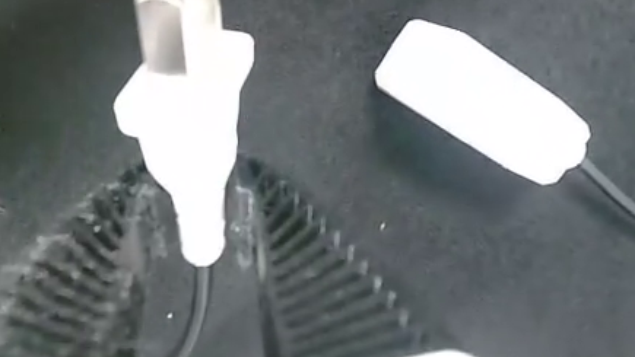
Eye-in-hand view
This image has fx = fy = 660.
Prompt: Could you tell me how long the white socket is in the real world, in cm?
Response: 5.4

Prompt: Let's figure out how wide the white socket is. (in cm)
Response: 2.1

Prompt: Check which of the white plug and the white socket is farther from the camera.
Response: white socket

